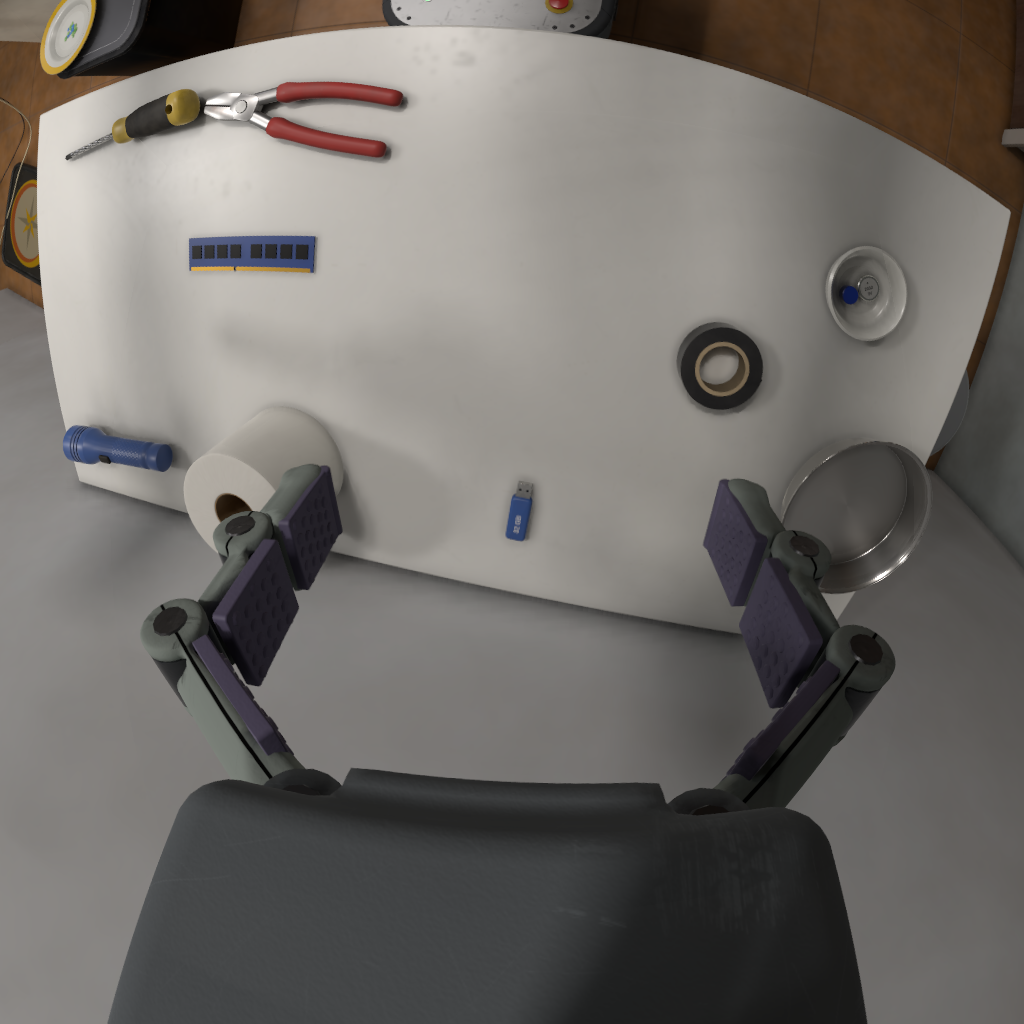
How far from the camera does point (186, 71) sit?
255mm

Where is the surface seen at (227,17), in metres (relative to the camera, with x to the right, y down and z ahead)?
(-0.697, -1.212, 0.685)

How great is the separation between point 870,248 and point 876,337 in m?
0.066

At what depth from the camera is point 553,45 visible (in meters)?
0.242

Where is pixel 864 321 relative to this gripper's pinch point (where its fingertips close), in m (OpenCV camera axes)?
(0.259, -0.139, 0.160)

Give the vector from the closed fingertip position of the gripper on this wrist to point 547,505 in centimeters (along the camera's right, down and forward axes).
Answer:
(2.7, -0.3, 29.7)

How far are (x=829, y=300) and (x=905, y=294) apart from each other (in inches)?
2.62

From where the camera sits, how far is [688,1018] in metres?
0.026

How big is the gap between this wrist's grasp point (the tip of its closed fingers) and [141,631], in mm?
100

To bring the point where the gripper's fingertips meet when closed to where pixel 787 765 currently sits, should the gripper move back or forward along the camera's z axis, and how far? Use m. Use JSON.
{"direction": "back", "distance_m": 0.075}

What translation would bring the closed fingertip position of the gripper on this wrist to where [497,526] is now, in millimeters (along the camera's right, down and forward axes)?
(-16, 15, 316)

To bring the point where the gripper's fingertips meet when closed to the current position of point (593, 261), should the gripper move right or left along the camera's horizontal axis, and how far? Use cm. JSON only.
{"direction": "right", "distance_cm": 5.4}

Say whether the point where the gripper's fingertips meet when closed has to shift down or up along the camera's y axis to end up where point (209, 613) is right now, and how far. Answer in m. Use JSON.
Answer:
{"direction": "down", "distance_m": 0.023}

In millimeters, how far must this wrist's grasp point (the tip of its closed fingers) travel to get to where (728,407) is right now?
270

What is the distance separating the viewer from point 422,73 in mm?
262

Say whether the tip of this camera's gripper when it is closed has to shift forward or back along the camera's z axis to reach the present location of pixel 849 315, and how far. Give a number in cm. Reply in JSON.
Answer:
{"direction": "forward", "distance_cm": 16.1}

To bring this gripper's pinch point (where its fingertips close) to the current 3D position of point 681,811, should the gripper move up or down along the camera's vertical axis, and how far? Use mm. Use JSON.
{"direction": "down", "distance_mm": 42}

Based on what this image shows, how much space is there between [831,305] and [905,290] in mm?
66

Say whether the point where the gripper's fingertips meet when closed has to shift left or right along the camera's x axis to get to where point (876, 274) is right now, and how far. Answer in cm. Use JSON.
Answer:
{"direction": "right", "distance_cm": 26.4}

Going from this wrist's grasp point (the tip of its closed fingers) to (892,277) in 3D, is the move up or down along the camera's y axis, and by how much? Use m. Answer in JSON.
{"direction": "up", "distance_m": 0.168}
